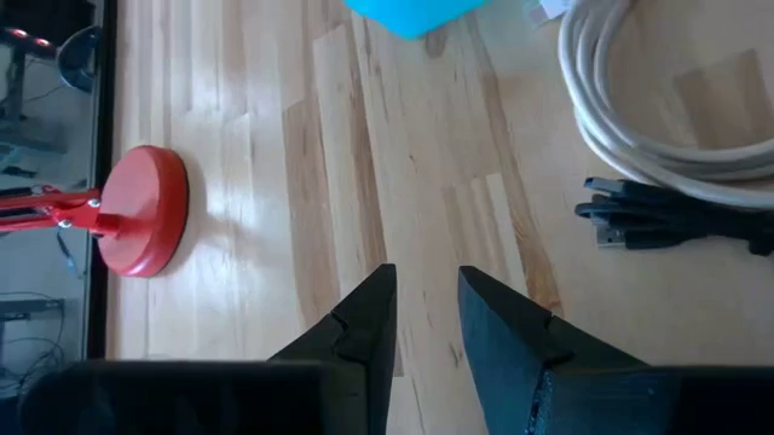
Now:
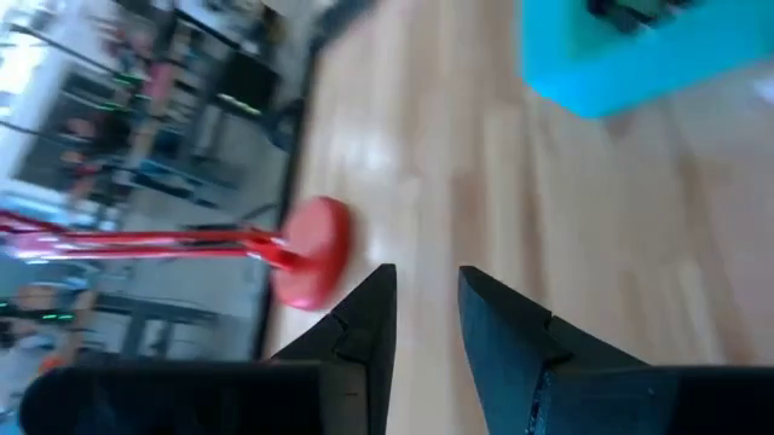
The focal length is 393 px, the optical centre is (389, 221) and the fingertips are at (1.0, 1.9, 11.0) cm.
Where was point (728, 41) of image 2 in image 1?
out of view
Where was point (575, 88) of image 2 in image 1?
[394, 8]
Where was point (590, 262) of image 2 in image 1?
[418, 188]
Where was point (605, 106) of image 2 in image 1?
[422, 26]
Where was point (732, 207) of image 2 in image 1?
[526, 122]
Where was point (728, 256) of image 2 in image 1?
[524, 167]
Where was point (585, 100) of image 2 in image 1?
[405, 19]
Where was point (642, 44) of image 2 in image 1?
out of view
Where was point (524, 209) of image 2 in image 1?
[356, 141]
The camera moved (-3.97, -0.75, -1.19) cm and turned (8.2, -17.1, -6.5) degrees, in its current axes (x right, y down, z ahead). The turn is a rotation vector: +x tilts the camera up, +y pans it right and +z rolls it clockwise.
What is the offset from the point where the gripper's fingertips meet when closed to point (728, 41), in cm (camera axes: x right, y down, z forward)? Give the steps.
Same point in image 1: out of view, so can't triangulate
Depth ≈ 22.7 cm
Right of the camera ≈ 19.9 cm
Down from the camera ≈ -10.5 cm
From the fingertips = (right, down, depth) − fingertips = (19.9, -10.5, 22.7) − (1.0, 1.9, 11.0) = (18.9, -12.4, 11.7) cm
Is that point where the fingertips would close? no
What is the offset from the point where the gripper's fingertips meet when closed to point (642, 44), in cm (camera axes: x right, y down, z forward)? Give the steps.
Same point in image 1: out of view, so can't triangulate
Depth ≈ 23.2 cm
Right of the camera ≈ 15.2 cm
Down from the camera ≈ -10.6 cm
From the fingertips = (right, down, depth) − fingertips = (15.2, -10.6, 23.2) − (1.0, 1.9, 11.0) = (14.2, -12.5, 12.2) cm
Is that point where the fingertips would close? no
